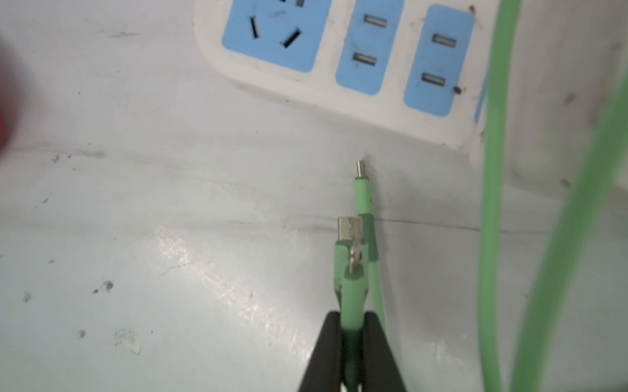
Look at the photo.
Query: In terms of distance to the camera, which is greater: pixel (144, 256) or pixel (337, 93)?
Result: pixel (144, 256)
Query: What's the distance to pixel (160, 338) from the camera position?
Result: 14.9 cm
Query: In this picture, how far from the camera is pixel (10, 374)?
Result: 16.3 cm
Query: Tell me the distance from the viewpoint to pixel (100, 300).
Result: 15.3 cm
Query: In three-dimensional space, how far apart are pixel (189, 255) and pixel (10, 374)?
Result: 9.5 cm
